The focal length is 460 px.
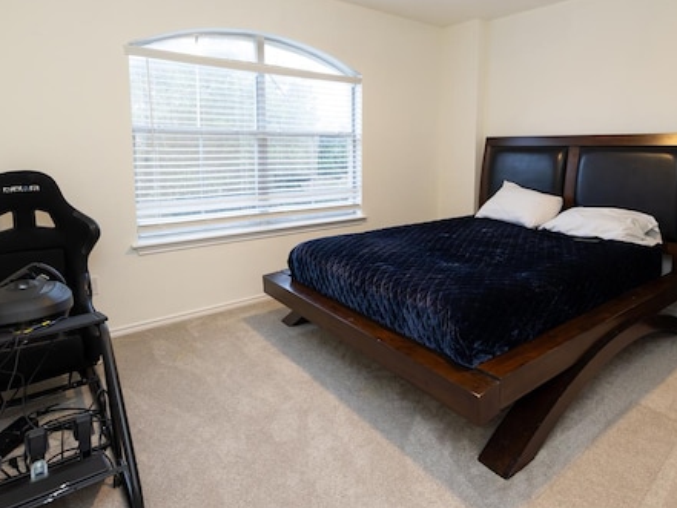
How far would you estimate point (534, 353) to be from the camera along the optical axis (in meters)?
1.92

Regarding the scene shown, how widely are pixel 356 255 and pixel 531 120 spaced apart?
252 cm

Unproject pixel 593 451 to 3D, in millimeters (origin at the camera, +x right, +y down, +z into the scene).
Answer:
(1112, 860, 1916)

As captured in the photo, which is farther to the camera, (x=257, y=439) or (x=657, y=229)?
(x=657, y=229)

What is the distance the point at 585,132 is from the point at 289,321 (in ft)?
9.55

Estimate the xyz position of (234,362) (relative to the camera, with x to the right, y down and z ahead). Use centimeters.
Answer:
(-62, 66, 290)

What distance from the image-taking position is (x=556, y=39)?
3734mm

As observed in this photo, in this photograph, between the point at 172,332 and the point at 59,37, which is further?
the point at 172,332

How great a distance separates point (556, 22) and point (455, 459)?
368 centimetres

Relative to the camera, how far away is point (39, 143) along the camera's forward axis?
9.55 ft

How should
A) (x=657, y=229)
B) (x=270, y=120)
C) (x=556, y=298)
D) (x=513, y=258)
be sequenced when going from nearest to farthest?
(x=556, y=298), (x=513, y=258), (x=657, y=229), (x=270, y=120)

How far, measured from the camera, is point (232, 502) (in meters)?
1.81

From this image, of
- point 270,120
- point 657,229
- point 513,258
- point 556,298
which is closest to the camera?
point 556,298

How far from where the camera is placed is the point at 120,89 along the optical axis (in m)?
3.09

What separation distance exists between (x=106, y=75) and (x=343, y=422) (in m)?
2.59

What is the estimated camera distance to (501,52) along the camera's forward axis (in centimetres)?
420

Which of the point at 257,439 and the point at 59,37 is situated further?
the point at 59,37

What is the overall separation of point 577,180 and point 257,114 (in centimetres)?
267

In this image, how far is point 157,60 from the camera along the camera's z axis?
322cm

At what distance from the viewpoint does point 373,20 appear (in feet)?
13.3

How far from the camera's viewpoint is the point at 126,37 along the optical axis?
3041 mm

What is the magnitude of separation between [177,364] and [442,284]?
5.67ft

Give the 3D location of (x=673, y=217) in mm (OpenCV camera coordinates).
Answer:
(2406, -264, 3020)
